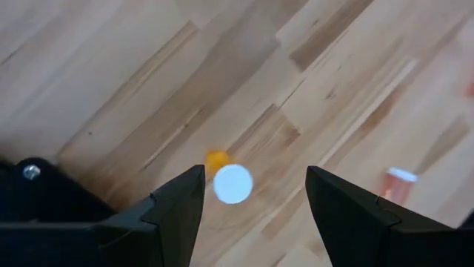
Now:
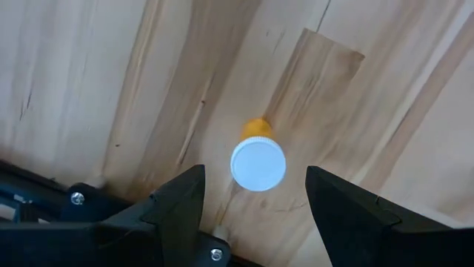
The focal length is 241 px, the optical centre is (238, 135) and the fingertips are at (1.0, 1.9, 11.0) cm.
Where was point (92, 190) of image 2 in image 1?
[48, 167]
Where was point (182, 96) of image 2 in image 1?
[170, 115]
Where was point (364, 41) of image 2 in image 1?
[303, 125]
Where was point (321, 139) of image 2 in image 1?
[259, 179]
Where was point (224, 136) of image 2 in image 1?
[191, 157]
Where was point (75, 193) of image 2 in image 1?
[30, 166]
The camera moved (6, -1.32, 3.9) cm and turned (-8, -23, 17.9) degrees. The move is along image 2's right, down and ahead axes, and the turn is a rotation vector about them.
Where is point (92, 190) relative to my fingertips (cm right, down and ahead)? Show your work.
Match in image 1: (48, 167)
Lens distortion: small
Without the rotation = (48, 167) rotated by (8, 23, -17.9) degrees = (183, 163)
Disparity in x = 183 - 92 = 91 px
Pixels from centre = 183 - 238 = -55 px
Depth = (focal length * move right - pixels from centre * move ahead) / disparity = (241 * 6 - (-55) * 3.9) / 91 = (1446 - (-214.5)) / 91 = 1660.5 / 91 = 18.2 cm
Right of the camera ≈ -11.2 cm
Down from the camera ≈ 4.2 cm
Offset = (right, down, depth) - fingertips = (-11.2, 4.2, 18.2) - (1.0, 1.9, 11.0) = (-12.2, 2.3, 7.2) cm
Between the fingers? no
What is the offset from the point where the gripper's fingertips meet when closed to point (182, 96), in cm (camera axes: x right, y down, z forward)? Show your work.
Match in image 1: (170, 115)
Lens distortion: small
Without the rotation = (170, 115) rotated by (8, 23, -17.9) degrees = (259, 89)
Disparity in x = 259 - 182 = 77 px
Pixels from centre = 259 - 238 = 21 px
Depth = (focal length * move right - pixels from centre * move ahead) / disparity = (241 * 6 - 21 * 3.9) / 77 = (1446 - 81.9) / 77 = 1364.1 / 77 = 17.7 cm
Right of the camera = (x - centre x) * depth / focal length = (182 - 238) * 17.7 / 241 = -4.1 cm
Down from the camera = (y - centre y) * depth / focal length = (96 - 135) * 17.7 / 241 = -2.9 cm
Offset = (right, down, depth) - fingertips = (-4.1, -2.9, 17.7) - (1.0, 1.9, 11.0) = (-5.1, -4.8, 6.7) cm
Between the fingers? no
